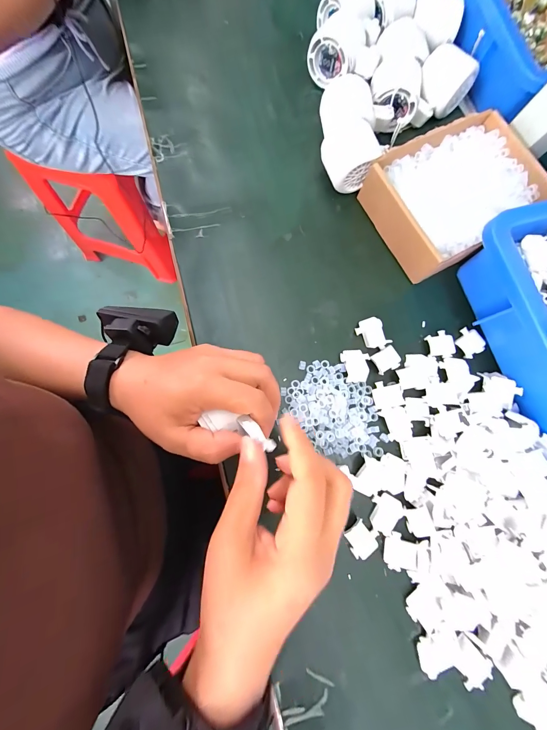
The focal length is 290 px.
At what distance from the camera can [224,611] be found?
169mm

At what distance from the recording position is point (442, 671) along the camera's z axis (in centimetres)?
26.8

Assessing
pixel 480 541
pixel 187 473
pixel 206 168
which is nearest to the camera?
pixel 480 541

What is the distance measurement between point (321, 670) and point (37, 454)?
0.292 metres

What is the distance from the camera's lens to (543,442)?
27.7 cm

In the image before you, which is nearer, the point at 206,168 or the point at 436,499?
the point at 436,499

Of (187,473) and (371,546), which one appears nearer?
(371,546)

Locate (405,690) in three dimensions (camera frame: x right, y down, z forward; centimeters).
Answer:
(11.4, 27.9, 27.6)

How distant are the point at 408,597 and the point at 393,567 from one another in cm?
2.9

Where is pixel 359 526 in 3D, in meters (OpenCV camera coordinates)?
(0.079, 0.148, 0.286)

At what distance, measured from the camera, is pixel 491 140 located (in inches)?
12.29

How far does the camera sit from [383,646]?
28.0cm

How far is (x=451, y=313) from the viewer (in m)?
0.324

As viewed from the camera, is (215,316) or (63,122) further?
(63,122)

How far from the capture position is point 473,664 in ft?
0.893

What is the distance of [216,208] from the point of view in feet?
1.055

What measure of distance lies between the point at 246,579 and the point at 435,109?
516 mm

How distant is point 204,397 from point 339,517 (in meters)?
0.118

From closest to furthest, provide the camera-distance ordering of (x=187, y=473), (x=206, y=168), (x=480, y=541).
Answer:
(x=480, y=541) → (x=206, y=168) → (x=187, y=473)

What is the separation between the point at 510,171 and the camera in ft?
1.027

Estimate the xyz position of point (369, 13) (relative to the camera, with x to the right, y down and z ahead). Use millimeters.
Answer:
(116, -431, 321)

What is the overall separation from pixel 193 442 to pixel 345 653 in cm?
23.8
